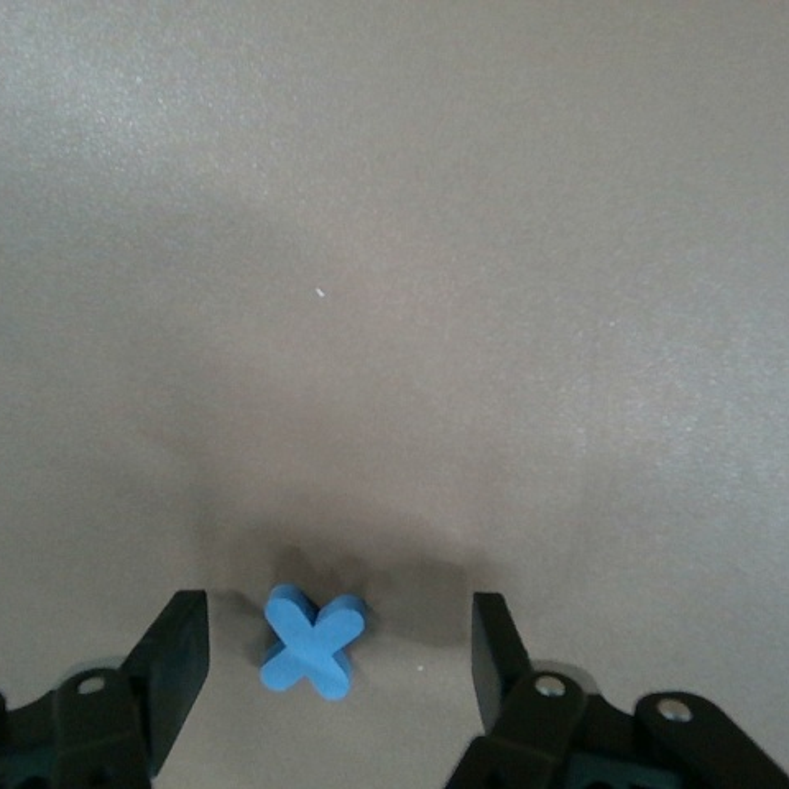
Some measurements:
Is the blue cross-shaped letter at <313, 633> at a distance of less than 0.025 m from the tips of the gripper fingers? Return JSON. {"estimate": true}
